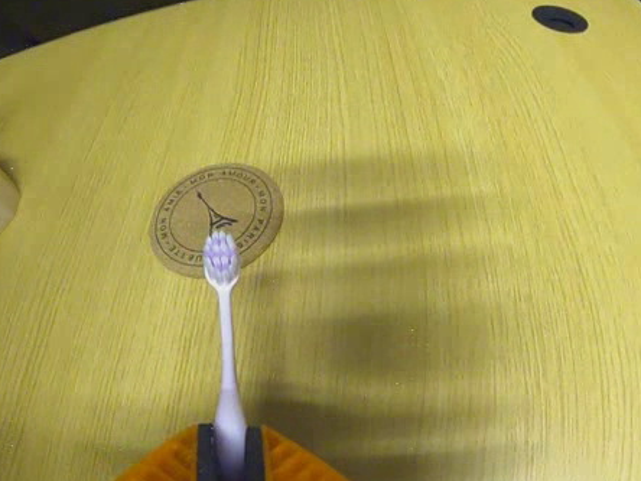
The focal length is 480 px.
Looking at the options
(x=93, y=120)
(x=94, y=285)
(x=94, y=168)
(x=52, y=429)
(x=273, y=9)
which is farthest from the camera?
(x=273, y=9)

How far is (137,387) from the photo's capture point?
240 mm

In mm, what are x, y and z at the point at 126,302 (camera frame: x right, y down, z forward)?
(-122, 46, 273)

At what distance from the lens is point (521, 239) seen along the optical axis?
255 mm

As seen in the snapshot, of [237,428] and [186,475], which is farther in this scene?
[237,428]

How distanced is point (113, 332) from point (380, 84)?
0.28 meters

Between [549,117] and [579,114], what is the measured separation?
0.092ft

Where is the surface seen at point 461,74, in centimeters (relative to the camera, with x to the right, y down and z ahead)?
(11.8, -14.6, 33.8)

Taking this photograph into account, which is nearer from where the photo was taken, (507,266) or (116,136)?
(507,266)

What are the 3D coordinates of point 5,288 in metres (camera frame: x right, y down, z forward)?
(-0.239, 0.044, 0.295)

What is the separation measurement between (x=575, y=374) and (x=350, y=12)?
401 millimetres

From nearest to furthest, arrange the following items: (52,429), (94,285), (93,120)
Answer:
(52,429), (94,285), (93,120)

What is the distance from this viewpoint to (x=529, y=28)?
36.0cm

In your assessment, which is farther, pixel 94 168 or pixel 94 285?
pixel 94 168

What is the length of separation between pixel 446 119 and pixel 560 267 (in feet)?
0.47

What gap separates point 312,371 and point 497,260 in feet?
0.40

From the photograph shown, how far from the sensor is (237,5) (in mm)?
462

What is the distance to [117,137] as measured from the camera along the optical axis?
0.37 metres

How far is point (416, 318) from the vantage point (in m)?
0.24

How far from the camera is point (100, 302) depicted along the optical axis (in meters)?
0.28

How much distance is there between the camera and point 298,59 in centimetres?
38.1

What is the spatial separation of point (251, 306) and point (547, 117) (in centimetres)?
25.5

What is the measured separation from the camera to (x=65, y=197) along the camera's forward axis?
338mm
